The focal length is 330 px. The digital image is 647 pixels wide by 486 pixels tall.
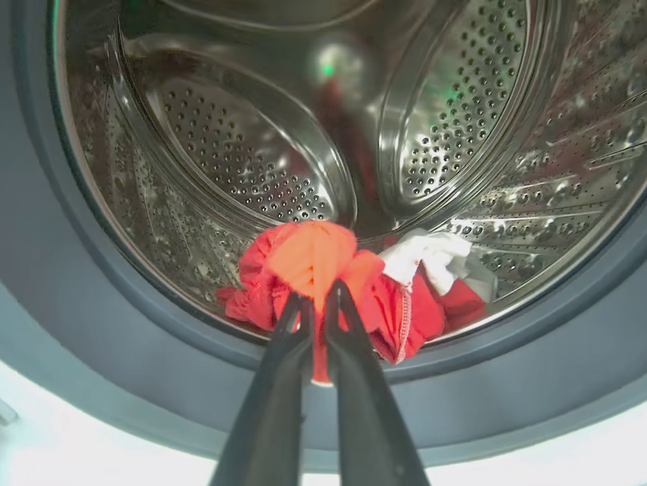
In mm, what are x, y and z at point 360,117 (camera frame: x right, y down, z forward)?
(47, -160, 431)

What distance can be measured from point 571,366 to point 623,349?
29 mm

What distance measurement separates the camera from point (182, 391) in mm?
174

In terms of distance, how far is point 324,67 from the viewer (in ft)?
1.317

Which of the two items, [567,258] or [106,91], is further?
[106,91]

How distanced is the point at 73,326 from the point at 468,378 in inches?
9.19

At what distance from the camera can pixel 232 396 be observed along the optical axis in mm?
198

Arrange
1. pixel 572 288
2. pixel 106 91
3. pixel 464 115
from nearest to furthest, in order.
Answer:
pixel 572 288 < pixel 106 91 < pixel 464 115

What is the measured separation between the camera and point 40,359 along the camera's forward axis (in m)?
0.122

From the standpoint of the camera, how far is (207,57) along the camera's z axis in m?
0.387

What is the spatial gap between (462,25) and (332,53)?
0.148 metres

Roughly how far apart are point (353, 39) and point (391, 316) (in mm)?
327

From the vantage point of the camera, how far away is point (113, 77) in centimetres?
35.4

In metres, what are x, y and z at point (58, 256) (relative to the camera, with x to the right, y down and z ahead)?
(-0.111, 0.005, 0.133)

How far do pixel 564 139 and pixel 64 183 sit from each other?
0.474 m

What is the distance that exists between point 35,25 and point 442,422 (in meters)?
0.279

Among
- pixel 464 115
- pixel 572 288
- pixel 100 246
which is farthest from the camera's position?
pixel 464 115

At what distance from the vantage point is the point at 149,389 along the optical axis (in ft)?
0.519

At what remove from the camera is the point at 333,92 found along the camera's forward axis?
0.416 meters

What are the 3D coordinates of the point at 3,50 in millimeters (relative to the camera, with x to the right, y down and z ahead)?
(-99, -60, 98)

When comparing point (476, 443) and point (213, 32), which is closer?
point (476, 443)

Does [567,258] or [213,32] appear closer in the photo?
[567,258]

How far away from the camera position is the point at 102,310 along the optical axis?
0.503ft
